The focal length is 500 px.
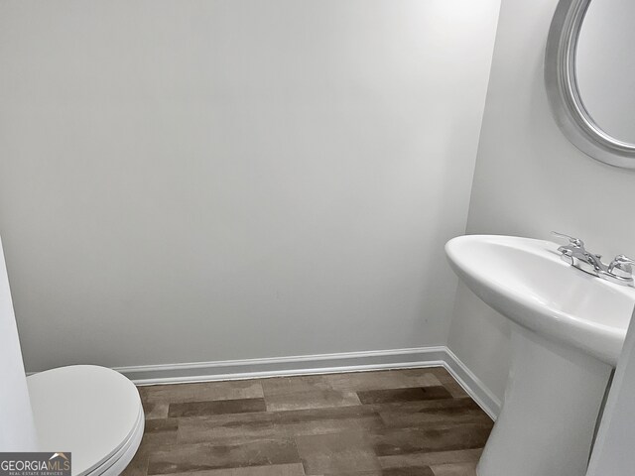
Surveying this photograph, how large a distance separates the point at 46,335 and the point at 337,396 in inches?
48.0

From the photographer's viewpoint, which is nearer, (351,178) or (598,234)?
(598,234)

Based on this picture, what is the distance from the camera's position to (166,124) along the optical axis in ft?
6.08

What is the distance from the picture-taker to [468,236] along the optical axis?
1.72 m

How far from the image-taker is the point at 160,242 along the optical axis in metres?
1.98

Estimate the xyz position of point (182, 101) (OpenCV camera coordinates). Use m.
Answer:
(-0.50, -0.51, 1.84)

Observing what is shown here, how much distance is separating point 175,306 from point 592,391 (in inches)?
60.3

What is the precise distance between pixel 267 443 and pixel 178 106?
4.23 feet

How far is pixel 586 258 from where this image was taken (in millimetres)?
1480

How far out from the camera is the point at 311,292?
7.14ft

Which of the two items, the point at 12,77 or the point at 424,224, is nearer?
the point at 12,77

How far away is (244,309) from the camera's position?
7.02 feet

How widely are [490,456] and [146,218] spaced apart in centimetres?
152

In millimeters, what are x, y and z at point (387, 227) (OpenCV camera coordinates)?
(304, -45, 2160)

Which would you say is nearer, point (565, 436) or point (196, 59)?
point (565, 436)

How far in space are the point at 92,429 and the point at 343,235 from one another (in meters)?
1.20

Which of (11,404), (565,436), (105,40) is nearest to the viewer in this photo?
(11,404)

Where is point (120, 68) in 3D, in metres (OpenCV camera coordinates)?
(-0.70, -0.60, 1.77)

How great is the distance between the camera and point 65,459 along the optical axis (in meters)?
1.19

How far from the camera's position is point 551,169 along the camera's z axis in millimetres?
1729

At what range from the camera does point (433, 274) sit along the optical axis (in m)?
2.27

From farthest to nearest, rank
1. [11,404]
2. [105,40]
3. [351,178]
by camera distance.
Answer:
[351,178] > [105,40] > [11,404]

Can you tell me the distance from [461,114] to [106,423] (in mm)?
1721
